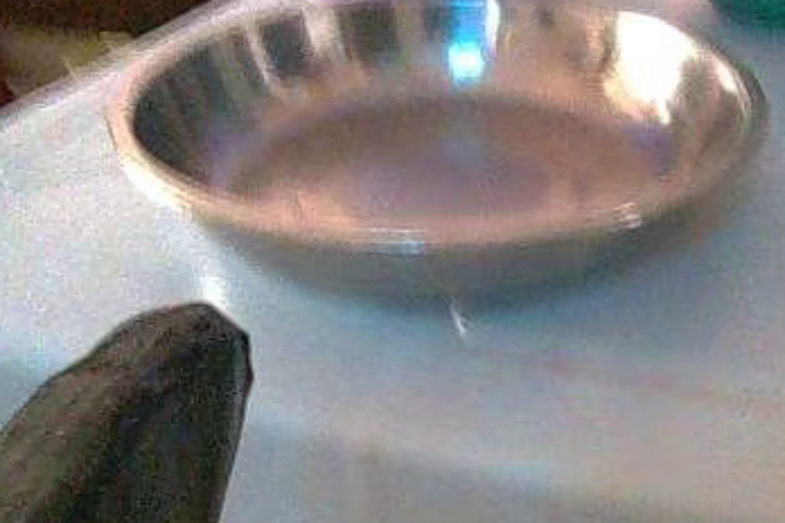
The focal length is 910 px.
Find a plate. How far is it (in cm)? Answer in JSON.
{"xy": [436, 143], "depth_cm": 26.4}
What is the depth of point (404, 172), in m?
0.25
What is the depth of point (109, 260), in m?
0.21
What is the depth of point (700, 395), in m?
0.17
